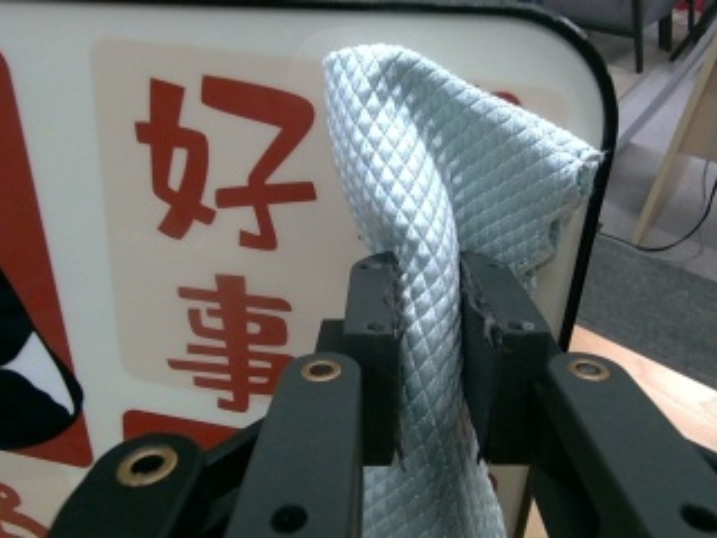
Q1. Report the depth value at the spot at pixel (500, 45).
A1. Around 106 mm

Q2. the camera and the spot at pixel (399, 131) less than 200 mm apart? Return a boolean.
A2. True

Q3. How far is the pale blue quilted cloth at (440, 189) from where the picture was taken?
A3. Around 88 mm

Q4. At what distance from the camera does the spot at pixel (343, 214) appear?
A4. Around 127 mm

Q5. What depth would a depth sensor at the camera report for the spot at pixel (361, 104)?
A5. Around 86 mm

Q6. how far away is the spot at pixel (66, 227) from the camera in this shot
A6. Around 145 mm

